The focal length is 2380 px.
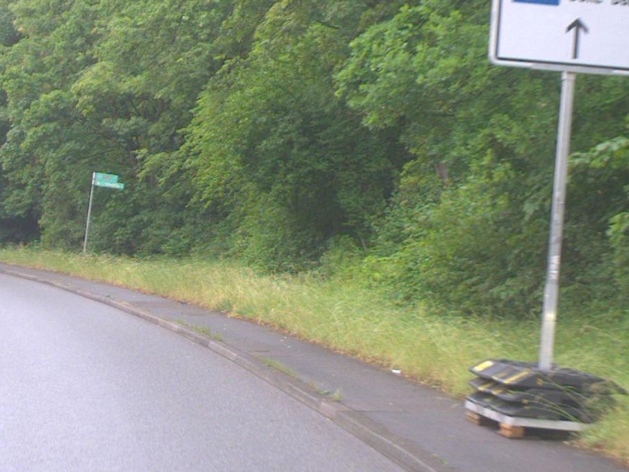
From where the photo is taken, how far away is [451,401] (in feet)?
65.5

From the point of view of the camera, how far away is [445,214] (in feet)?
126

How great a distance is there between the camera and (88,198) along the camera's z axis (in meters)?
76.8

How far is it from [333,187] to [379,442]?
33.1 meters

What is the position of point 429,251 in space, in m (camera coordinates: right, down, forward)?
(1.89, 0.26, 39.44)

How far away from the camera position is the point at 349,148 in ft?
154

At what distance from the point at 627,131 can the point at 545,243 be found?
3519mm

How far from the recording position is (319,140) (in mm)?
46694

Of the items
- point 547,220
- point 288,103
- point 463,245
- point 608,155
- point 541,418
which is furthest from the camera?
point 288,103

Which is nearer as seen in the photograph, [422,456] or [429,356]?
[422,456]

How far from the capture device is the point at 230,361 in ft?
88.2

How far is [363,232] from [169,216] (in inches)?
837

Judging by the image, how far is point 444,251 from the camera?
3905cm

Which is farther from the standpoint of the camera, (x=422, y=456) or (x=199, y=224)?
(x=199, y=224)

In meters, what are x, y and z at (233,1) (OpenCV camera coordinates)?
(-1.46, -4.22, 43.03)

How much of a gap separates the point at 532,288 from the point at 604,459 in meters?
16.1

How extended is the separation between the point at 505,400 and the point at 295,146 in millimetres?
28449

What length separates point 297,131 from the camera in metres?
46.9

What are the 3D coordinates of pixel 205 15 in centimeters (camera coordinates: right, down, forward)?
(-195, -393, 4272)

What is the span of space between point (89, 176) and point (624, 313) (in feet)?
151

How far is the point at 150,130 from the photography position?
237 ft

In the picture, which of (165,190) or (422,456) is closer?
(422,456)

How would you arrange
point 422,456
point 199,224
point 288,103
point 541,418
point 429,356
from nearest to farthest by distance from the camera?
1. point 422,456
2. point 541,418
3. point 429,356
4. point 288,103
5. point 199,224
